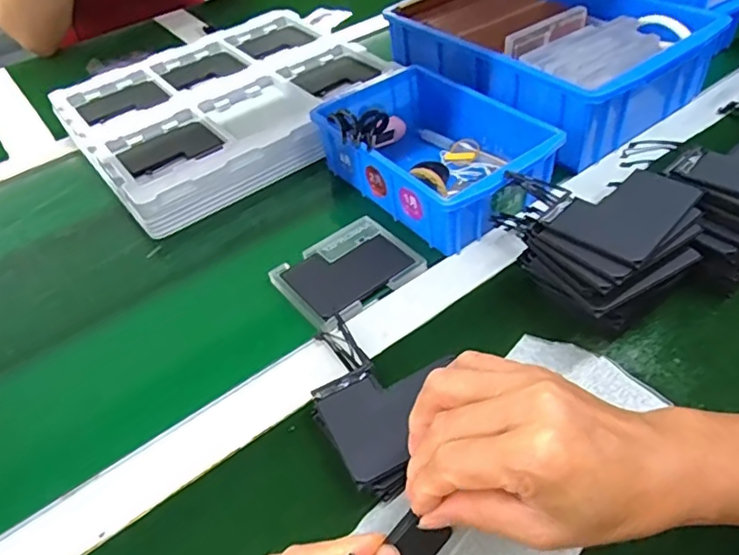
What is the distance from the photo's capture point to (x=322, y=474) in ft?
1.077

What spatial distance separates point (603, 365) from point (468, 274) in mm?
142

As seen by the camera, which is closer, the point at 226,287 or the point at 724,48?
the point at 226,287

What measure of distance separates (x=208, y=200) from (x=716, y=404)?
427 millimetres

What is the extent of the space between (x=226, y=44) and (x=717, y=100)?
22.02 inches

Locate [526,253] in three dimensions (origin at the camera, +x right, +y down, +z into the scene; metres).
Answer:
(0.108, -0.016, 0.375)

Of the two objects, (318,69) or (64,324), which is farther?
(318,69)

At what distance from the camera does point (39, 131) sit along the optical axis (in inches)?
26.02

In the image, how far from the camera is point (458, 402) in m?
0.254

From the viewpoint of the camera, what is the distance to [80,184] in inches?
22.71

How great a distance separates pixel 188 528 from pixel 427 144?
0.394 meters

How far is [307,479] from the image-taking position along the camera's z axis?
0.328 meters

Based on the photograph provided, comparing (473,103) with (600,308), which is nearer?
(600,308)

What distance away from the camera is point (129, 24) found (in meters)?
0.887

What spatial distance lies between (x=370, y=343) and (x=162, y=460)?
199 millimetres

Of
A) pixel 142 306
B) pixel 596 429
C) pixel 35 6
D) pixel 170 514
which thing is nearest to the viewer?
pixel 596 429

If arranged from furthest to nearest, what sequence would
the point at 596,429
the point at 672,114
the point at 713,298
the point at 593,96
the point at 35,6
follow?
the point at 35,6, the point at 672,114, the point at 593,96, the point at 713,298, the point at 596,429

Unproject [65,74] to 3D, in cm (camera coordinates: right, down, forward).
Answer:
(-40.7, -27.2, 76.7)

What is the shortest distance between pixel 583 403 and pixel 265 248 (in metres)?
0.336

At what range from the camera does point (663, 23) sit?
529 millimetres

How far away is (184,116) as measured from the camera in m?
0.586

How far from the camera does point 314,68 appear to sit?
0.645 m

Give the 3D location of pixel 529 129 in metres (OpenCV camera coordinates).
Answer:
(0.138, -0.126, 0.472)
